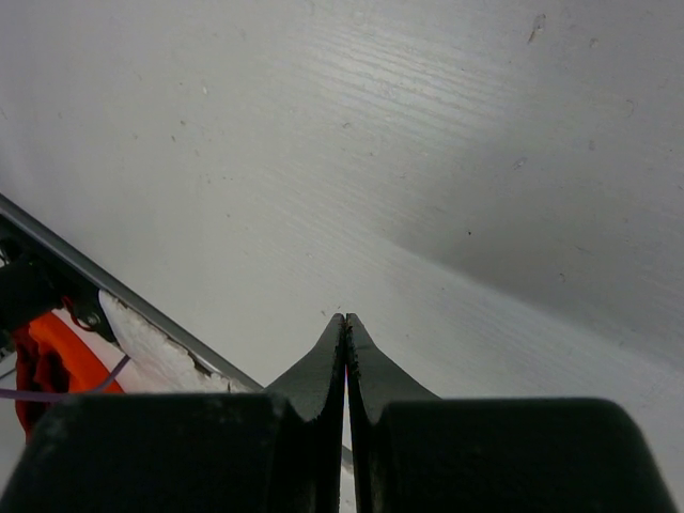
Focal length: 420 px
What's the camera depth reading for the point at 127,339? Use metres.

Approx. 0.408 m

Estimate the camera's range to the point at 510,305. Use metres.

Approx. 0.159 m

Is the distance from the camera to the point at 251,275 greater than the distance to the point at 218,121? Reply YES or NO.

YES

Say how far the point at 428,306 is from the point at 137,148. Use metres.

Approx. 0.195 m

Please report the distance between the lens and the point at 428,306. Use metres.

Approx. 0.182 m

